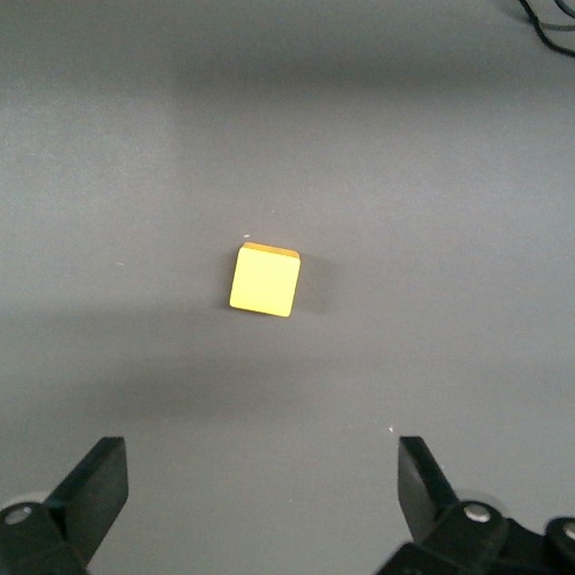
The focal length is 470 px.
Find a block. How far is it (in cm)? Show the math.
Location: (265, 270)
Edge pixels: (259, 312), (271, 247)
Size in pixels = √((271 - 259)² + (312 - 247)²) = 66 px
Real size ≈ 5.3 cm
Depth = focal length · real size / size in pixels = 470 · 5.3 / 66 = 37.7 cm
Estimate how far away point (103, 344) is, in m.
0.43
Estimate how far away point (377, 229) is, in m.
0.42
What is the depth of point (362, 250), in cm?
42.0
